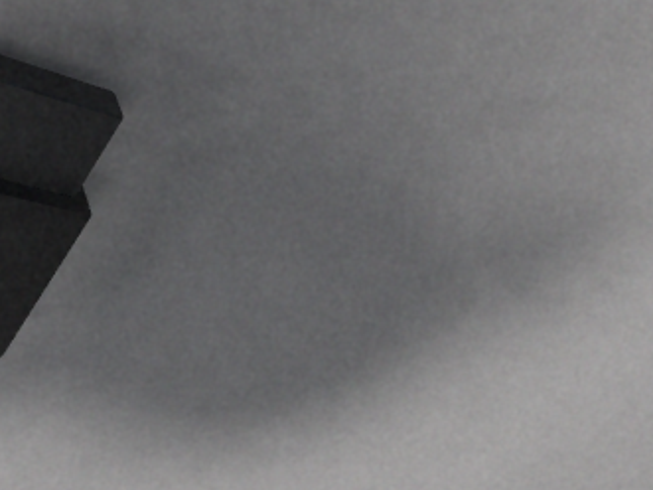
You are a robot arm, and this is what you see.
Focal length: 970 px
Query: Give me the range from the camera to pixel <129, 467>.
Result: 15.4 cm.
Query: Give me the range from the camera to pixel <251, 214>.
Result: 12.2 cm.
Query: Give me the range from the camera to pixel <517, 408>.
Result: 18.8 cm.
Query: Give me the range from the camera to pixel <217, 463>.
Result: 16.3 cm.
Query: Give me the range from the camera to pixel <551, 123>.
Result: 13.2 cm.
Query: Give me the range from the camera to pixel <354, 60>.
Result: 11.1 cm.
